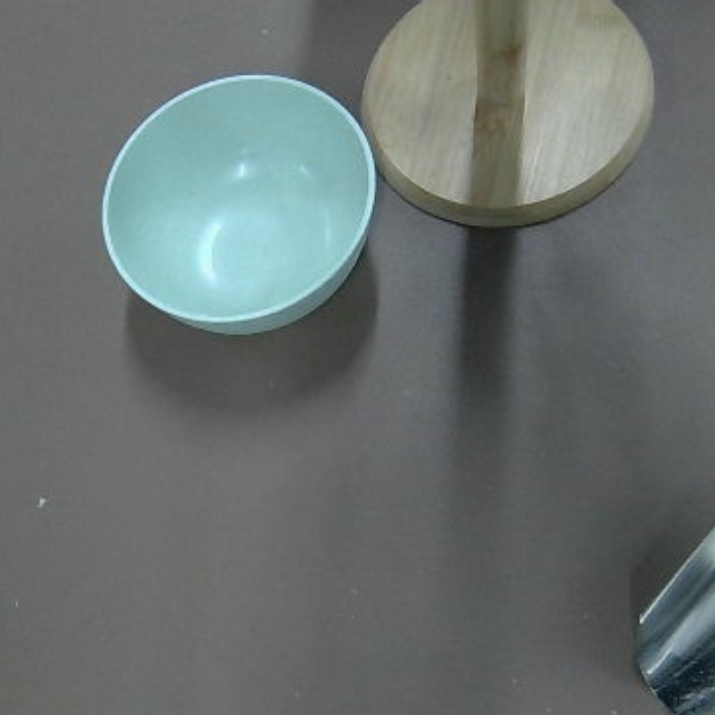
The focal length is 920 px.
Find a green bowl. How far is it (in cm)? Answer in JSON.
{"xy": [242, 187], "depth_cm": 48.9}
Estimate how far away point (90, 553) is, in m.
0.465
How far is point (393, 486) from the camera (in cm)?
44.6
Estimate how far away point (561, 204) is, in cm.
46.3
